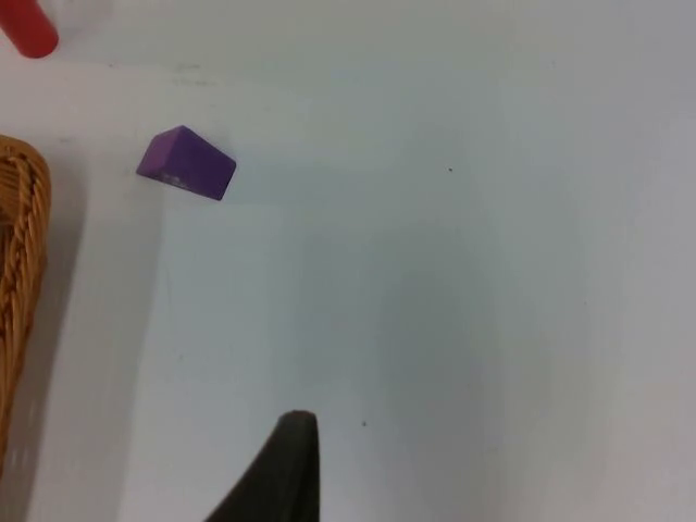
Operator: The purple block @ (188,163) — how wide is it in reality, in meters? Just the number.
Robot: 0.035
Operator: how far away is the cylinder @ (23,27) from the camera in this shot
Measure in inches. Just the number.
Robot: 17.0
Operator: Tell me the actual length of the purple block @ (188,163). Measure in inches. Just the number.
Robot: 2.3
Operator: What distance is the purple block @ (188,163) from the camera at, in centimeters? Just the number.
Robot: 40.1
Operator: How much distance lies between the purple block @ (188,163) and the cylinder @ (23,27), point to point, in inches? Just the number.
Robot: 5.9
